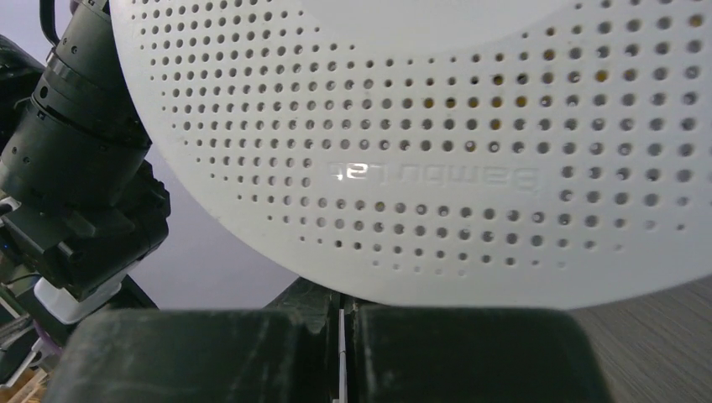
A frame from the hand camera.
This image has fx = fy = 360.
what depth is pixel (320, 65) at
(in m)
0.078 m, roughly.
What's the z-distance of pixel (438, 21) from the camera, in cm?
The depth is 7.4 cm.
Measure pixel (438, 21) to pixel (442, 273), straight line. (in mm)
Roughly 51 mm.
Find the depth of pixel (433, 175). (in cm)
Roughly 7.3 cm from the viewpoint.
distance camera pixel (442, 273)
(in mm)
Maybe 75 mm.
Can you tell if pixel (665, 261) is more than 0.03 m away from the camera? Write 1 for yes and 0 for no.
1
